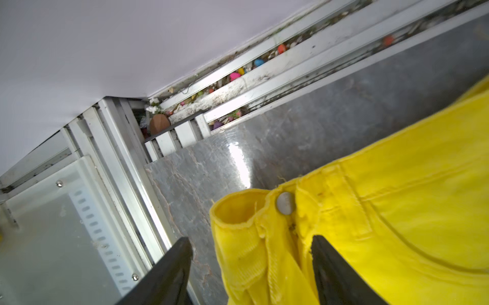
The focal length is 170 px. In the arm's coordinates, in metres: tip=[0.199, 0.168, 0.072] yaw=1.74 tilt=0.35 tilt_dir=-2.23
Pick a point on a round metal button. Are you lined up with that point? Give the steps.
Round metal button: at (285, 202)
Going straight down, the gripper lands at: (263, 193)
Error right in the image ~ 0.020 m
Error up in the image ~ 0.005 m (measured parallel to the ground, though from here the point appears below the landing spot)
Image right, in the arm's axes = (cos(yaw), sin(yaw)) = (cos(1.74), sin(1.74)) = (-0.168, 0.986)
Image up, in the arm's axes = (-sin(yaw), cos(yaw)) = (-0.986, -0.168)
Move = error right * image right + error up * image up = 0.020 * (-0.168, 0.986) + 0.005 * (-0.986, -0.168) = (-0.008, 0.019) m
New position = tip + move = (0.199, 0.168) + (-0.008, 0.019) = (0.191, 0.187) m
Distance to move = sqrt((-0.008)**2 + 0.019**2) = 0.021 m
Lined up (within 0.02 m)? 0.021 >= 0.02, so no
